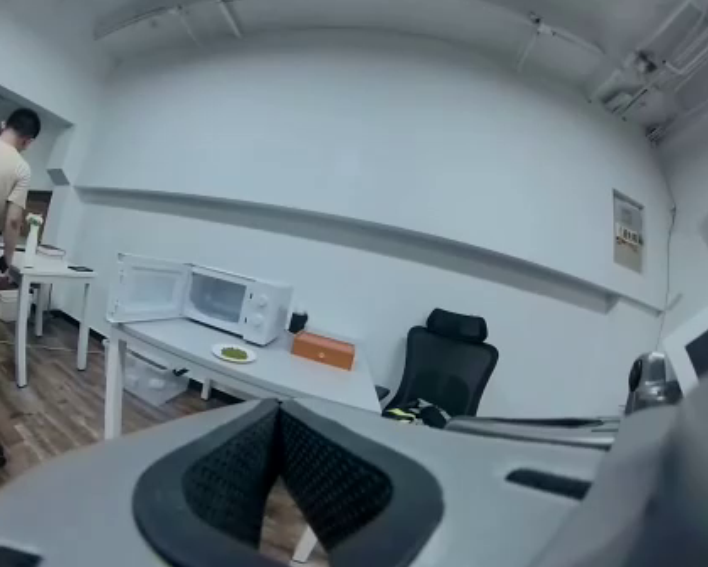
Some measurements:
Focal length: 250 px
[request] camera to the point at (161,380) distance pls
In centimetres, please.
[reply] about 138.8 centimetres
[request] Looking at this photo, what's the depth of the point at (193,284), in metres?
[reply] about 1.039 metres
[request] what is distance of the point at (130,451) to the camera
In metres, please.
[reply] about 0.048 metres
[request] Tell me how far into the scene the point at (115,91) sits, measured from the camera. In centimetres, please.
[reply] about 150.4 centimetres
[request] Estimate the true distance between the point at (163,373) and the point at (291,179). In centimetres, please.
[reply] about 162.4 centimetres
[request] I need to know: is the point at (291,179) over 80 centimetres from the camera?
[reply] yes
